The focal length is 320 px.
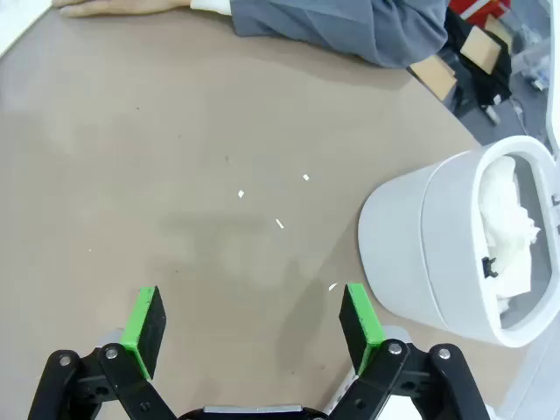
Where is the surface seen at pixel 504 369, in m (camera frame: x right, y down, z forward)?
(0.296, 0.202, 0.311)

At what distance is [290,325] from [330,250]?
0.071m

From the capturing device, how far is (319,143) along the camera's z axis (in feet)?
0.889

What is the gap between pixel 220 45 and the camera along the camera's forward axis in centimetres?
25.8

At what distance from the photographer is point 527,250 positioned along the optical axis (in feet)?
0.495

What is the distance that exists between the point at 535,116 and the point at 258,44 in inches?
96.31

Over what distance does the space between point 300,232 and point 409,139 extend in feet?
0.486

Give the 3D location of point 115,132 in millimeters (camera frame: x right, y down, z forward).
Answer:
(-135, -69, 231)

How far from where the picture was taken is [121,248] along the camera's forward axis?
0.226 meters

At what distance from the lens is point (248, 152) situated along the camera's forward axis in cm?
25.6

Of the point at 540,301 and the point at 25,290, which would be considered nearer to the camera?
the point at 540,301

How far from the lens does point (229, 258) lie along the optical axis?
245 mm

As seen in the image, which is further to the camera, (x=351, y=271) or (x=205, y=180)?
(x=351, y=271)

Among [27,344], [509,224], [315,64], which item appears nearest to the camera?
[509,224]

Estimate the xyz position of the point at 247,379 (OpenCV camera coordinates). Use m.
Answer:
(-0.028, 0.134, 0.239)

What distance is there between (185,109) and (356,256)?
192 millimetres

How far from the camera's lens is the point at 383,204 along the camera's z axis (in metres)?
0.242

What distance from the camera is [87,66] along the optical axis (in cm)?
22.8

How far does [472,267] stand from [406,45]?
0.716 feet

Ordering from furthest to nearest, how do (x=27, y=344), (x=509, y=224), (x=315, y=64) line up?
(x=315, y=64)
(x=27, y=344)
(x=509, y=224)

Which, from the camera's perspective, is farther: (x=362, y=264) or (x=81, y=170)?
(x=362, y=264)

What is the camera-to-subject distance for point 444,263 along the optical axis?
16.6 cm

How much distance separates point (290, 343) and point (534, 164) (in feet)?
0.784
